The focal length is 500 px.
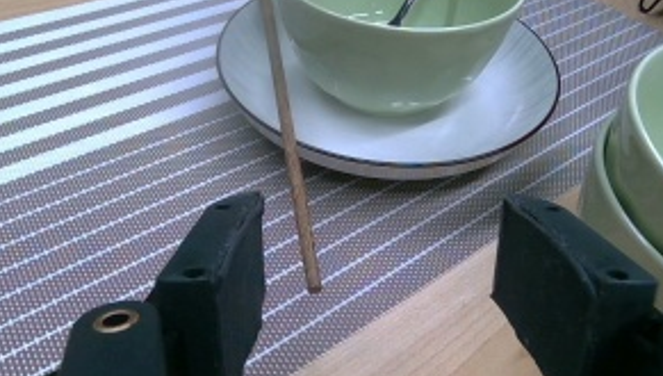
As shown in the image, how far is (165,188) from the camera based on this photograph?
0.232m

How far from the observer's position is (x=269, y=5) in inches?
11.22

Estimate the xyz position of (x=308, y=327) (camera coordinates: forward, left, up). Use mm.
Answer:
(188, 9, -53)

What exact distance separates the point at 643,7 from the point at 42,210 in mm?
438

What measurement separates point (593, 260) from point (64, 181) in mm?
228

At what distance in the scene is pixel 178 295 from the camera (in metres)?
0.070

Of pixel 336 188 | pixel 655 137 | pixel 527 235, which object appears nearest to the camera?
pixel 527 235

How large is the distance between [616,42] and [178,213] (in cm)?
32.0

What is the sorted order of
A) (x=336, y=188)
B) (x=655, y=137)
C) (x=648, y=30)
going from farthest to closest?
1. (x=648, y=30)
2. (x=336, y=188)
3. (x=655, y=137)

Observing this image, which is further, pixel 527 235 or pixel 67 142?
pixel 67 142

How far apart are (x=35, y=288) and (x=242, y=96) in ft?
0.401

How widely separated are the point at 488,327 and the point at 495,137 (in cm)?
10.2

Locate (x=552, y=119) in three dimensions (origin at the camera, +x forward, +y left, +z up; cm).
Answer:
(28.4, -12.7, 3.9)

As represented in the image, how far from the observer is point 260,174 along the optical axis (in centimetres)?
24.2

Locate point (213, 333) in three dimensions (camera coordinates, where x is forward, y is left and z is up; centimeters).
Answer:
(7.1, 1.7, -2.1)

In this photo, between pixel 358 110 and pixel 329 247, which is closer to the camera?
pixel 329 247

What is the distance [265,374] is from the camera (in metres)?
0.174

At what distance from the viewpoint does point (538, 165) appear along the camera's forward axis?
0.844ft

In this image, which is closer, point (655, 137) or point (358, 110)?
point (655, 137)

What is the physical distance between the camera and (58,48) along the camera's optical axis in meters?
0.305

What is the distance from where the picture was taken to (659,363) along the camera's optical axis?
6.6cm

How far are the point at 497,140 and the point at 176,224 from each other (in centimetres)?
15.9

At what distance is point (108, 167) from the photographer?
0.239 m
